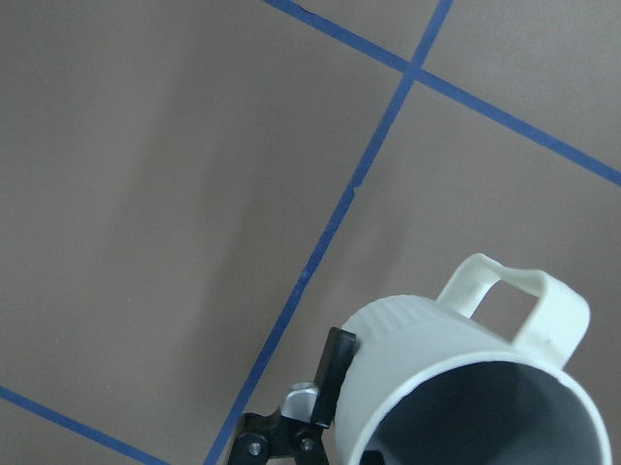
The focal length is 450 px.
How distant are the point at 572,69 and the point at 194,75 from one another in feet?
0.981

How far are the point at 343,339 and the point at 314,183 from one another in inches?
7.99

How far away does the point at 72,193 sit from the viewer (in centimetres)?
36.7

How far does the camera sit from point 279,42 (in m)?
0.353

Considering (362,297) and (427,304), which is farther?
(362,297)

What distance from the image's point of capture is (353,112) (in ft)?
1.180

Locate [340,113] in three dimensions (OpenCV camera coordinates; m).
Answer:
(0.023, -0.097, 0.360)

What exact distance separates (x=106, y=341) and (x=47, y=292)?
0.064 metres

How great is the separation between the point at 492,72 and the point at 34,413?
0.478 metres

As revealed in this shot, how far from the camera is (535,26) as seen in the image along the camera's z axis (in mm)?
352

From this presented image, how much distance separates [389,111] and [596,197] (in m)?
0.184

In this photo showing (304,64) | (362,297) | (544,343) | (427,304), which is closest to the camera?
(544,343)

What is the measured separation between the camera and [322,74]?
356 mm

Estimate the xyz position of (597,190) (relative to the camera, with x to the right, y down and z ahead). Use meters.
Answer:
(0.234, -0.037, 0.367)

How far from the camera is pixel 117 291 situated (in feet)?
1.236

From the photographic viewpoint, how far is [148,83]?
1.169 feet

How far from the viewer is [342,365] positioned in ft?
0.594

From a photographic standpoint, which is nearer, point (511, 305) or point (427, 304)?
point (427, 304)

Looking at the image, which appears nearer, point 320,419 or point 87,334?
point 320,419

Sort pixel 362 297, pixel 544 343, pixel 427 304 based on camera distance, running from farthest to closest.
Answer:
pixel 362 297, pixel 427 304, pixel 544 343

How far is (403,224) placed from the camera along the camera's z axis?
1.216 feet

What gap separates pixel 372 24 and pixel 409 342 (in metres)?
0.278

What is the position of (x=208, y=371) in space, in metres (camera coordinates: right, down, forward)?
(-0.088, 0.117, 0.386)
